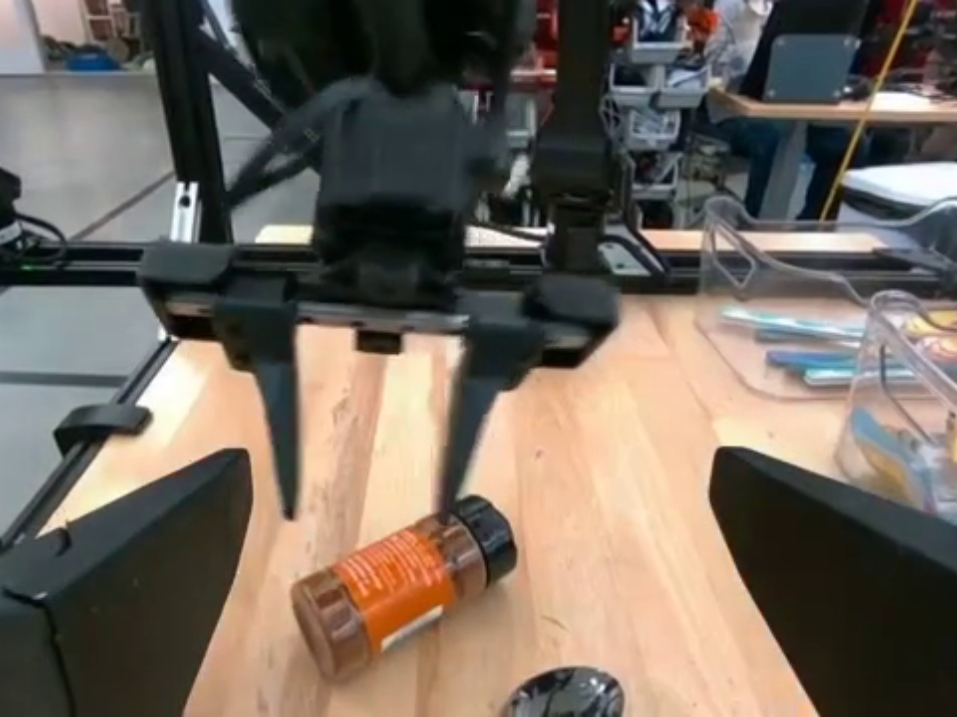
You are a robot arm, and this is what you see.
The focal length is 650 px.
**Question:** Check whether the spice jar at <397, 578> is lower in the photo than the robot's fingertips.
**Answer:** Yes.

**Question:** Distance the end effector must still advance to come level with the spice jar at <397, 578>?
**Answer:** Looks like 0.136 m.

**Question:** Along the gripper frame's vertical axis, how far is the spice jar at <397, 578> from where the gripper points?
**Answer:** Move the gripper 0.134 m down.

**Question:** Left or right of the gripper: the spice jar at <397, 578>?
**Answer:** My answer: left.

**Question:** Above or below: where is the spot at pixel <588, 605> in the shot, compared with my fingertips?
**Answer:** In the shot, the spot at pixel <588, 605> is below the fingertips.

